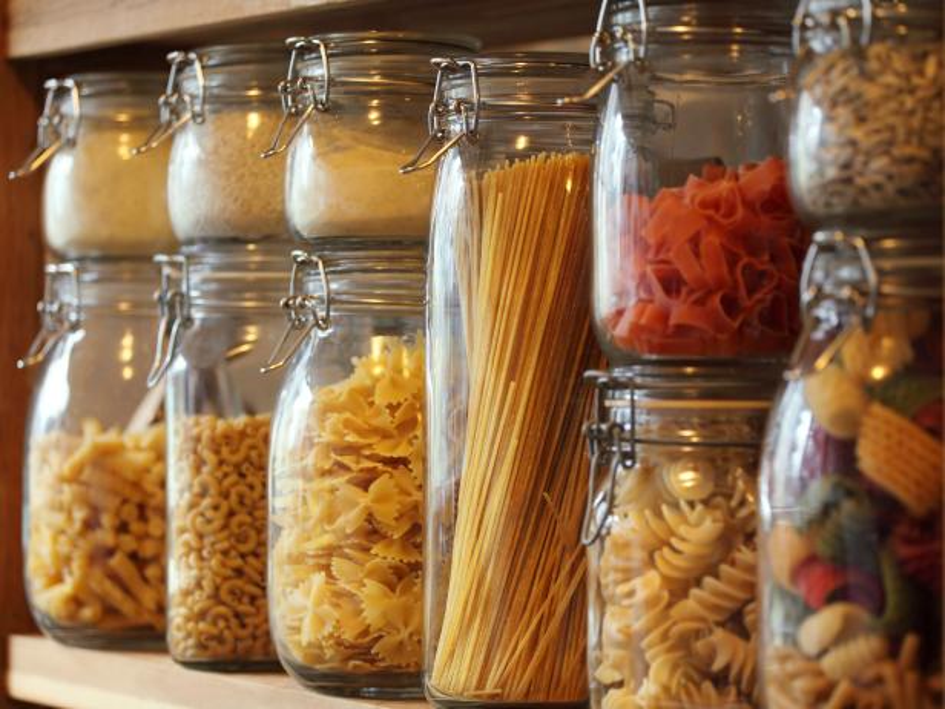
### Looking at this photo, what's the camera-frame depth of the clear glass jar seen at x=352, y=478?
The clear glass jar seen at x=352, y=478 sits about 57.3 in away.

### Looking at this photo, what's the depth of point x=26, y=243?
Point x=26, y=243 sits about 70.4 in away.

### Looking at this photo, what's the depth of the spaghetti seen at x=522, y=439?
The spaghetti seen at x=522, y=439 sits about 53.2 in away.

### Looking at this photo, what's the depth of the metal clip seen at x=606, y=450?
The metal clip seen at x=606, y=450 sits about 50.8 in away.

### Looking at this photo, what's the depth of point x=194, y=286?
Point x=194, y=286 sits about 63.0 in away.

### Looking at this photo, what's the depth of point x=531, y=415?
Point x=531, y=415 sits about 53.1 in away.

